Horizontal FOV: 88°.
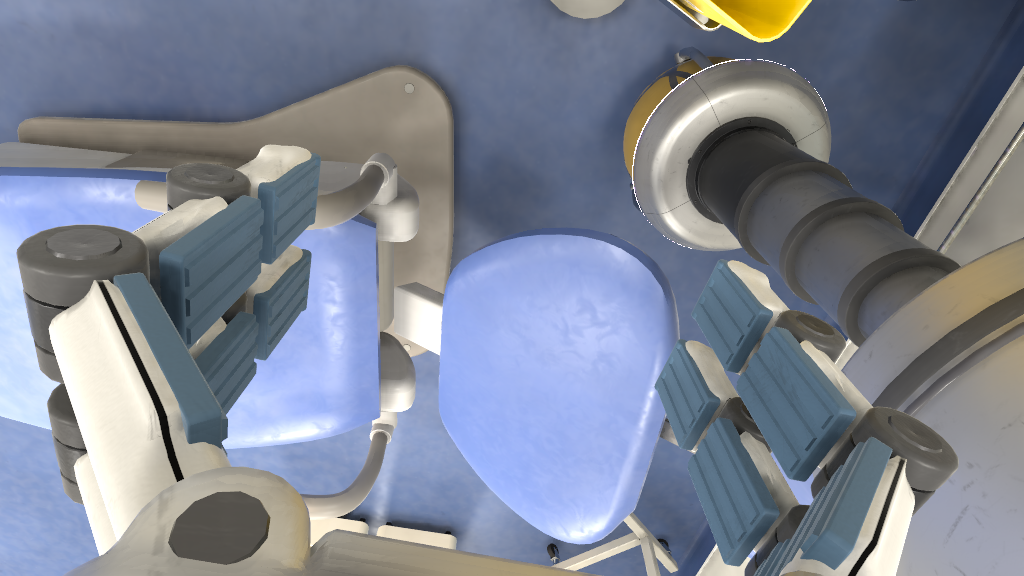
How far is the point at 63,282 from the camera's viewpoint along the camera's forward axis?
71 mm

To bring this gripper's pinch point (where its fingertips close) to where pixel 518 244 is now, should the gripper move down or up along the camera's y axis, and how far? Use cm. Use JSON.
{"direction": "up", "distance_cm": 6.6}

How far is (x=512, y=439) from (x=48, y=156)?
4.071 ft

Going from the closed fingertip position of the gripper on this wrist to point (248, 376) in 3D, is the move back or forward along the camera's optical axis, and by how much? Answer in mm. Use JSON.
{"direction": "back", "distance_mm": 27}

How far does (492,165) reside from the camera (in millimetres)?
1365

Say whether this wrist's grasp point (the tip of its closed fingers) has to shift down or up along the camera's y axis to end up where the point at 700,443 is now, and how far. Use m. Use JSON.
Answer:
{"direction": "down", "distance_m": 0.039}

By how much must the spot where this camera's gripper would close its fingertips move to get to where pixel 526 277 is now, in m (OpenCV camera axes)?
(0.023, -0.017, 0.654)

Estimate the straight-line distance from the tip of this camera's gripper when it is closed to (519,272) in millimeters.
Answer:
659

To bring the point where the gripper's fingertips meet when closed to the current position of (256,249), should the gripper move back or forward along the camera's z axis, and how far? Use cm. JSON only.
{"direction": "back", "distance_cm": 4.1}

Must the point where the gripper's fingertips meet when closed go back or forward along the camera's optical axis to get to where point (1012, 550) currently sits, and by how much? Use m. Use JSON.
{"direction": "forward", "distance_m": 0.111}

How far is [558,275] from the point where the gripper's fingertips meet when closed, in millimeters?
627

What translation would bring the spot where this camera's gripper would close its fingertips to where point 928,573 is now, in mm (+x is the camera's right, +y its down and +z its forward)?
(238, 161, 154)

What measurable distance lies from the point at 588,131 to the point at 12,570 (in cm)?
290.6

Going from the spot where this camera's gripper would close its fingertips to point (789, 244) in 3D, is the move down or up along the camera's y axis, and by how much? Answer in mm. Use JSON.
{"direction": "up", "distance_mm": 55}

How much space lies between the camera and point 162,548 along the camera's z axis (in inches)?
1.74

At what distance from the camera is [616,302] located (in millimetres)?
740

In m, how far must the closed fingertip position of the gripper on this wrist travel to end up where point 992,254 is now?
0.37

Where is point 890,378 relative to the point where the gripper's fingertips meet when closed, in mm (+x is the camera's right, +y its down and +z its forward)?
(252, 59, 203)

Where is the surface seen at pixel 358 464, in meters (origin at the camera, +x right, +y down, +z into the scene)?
(-0.547, 0.629, 1.898)

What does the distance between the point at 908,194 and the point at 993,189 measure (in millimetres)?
215
